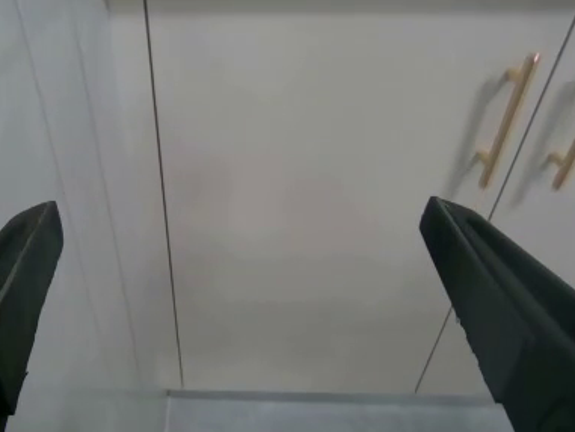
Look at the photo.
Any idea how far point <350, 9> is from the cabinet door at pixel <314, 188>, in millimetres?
~175 mm

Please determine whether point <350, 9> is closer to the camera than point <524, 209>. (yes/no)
Yes

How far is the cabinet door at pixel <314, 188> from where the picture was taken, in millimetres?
~529 mm

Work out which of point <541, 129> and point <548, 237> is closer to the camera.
Point <541, 129>

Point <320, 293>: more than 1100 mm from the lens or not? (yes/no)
No

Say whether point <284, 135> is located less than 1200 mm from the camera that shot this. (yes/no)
Yes

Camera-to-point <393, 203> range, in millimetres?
~552 mm

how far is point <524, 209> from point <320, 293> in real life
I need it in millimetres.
~240 mm

